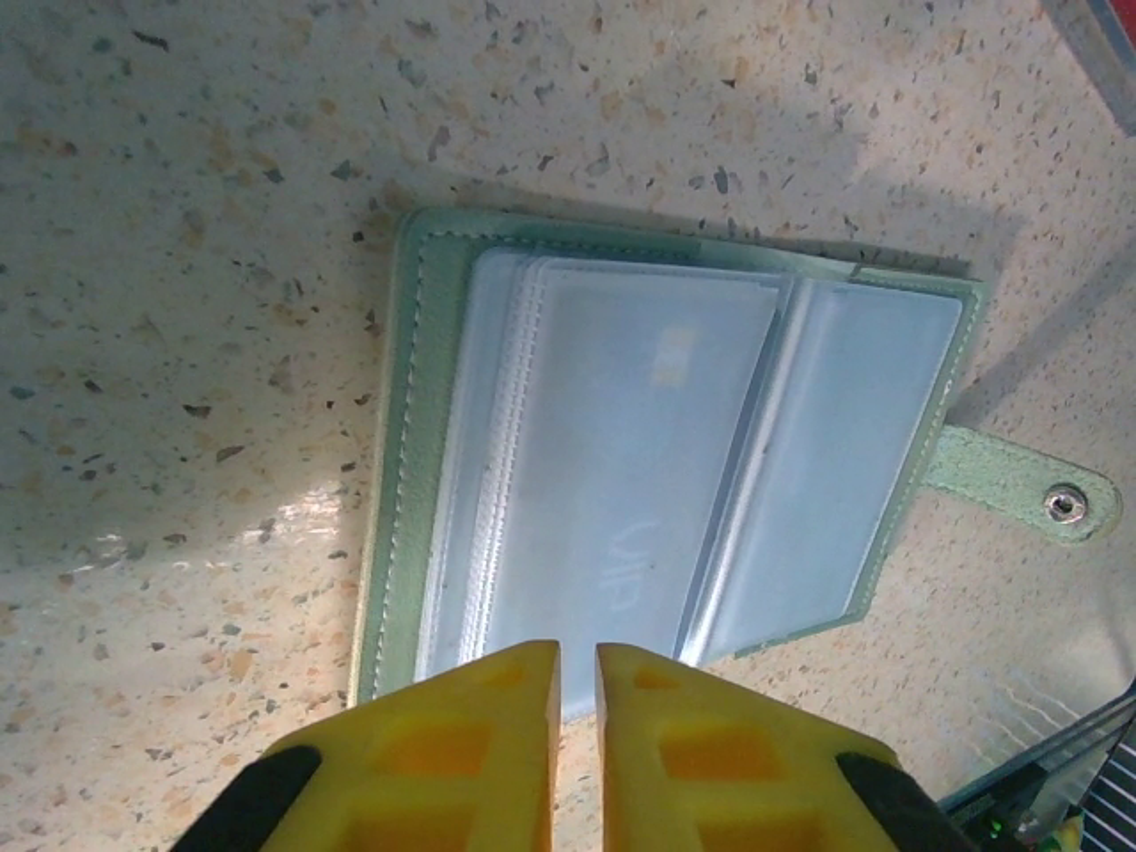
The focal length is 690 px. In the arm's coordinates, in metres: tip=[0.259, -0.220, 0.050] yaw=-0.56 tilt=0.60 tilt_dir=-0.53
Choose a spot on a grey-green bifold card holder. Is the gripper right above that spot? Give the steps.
Grey-green bifold card holder: pixel (657, 442)
Where the gripper would land: (473, 559)
Offset right in the image ≈ 0.038 m
Offset up in the image ≈ 0.012 m
Image right, in the arm's axes = (cos(yaw), sin(yaw)) = (cos(-0.56), sin(-0.56)) = (0.847, -0.531)
Image up, in the arm's axes = (-sin(yaw), cos(yaw)) = (0.531, 0.847)
Move = offset right · image right + offset up · image up = 0.038 · (0.847, -0.531) + 0.012 · (0.531, 0.847) = (0.039, -0.010) m
Goal = tip + move = (0.259, -0.220) + (0.039, -0.010) = (0.298, -0.230) m
Length of the move = √(0.039² + (-0.010)²) = 0.040 m
Lined up (within 0.02 m)? 0.040 ≥ 0.02, so no
